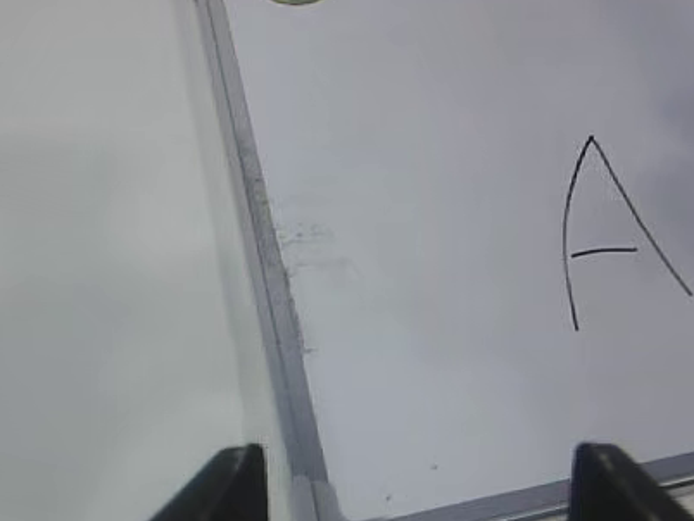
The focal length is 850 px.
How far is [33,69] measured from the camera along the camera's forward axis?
0.550 meters

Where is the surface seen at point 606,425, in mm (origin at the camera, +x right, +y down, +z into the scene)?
(130, 83, 417)

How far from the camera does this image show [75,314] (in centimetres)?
45.4

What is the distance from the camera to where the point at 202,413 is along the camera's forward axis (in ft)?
1.390

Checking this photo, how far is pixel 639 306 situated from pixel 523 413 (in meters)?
0.095

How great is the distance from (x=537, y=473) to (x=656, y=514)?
325 millimetres

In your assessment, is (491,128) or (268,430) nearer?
(268,430)

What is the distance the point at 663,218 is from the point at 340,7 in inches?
10.06

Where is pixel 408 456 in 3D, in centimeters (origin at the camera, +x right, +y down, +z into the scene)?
(3.0, 9.5, 40.6)

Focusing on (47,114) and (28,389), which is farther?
(47,114)

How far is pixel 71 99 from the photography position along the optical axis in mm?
538

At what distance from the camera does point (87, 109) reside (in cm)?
53.3

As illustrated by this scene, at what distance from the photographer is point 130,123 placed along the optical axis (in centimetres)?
52.9

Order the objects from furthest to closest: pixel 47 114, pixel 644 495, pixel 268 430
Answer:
pixel 47 114
pixel 268 430
pixel 644 495

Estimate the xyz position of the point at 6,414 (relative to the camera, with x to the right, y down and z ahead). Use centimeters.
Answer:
(-16.4, 7.5, 42.2)

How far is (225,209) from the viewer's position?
1.621 ft

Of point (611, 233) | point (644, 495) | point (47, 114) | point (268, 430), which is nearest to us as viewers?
point (644, 495)

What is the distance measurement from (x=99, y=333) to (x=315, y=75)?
213mm

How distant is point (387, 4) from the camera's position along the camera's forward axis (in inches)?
22.98

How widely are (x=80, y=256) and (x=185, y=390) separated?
0.337ft

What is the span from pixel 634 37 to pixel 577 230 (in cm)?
17.5

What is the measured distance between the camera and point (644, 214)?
0.490 m

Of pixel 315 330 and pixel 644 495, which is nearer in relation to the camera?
pixel 644 495
